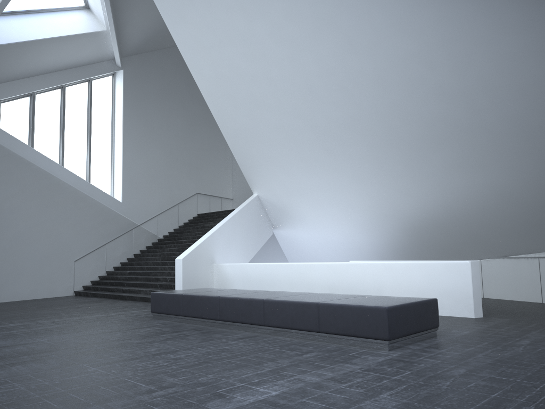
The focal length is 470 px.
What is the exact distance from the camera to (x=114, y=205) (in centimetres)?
1969

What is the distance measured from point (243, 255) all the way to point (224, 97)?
5.67 meters

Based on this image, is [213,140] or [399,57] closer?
[399,57]

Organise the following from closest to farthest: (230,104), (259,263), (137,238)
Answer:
1. (259,263)
2. (230,104)
3. (137,238)

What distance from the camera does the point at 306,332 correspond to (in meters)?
7.09

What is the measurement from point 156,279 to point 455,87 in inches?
433

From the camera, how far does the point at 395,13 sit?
8790 millimetres

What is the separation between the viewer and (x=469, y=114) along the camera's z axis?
9580 millimetres

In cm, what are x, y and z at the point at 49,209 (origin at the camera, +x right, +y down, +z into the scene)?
(-803, 16, 1701)

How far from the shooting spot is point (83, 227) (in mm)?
18263

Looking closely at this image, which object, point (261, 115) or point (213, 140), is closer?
point (261, 115)

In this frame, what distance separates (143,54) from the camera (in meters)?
21.9

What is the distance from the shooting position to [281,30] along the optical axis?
428 inches

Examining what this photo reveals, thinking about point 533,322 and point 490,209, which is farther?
point 490,209

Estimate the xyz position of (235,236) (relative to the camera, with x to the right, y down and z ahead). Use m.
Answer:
(-1.29, 1.10, 16.41)

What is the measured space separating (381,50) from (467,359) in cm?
644

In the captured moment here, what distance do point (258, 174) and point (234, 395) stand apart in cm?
1313

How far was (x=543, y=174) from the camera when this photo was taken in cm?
965

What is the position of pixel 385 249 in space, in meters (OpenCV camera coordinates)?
(3.81, 1.52, 15.92)

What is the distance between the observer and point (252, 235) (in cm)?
1785

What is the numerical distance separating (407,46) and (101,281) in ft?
45.1

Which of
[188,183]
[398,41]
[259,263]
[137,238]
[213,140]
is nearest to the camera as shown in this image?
[398,41]

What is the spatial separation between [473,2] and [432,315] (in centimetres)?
513
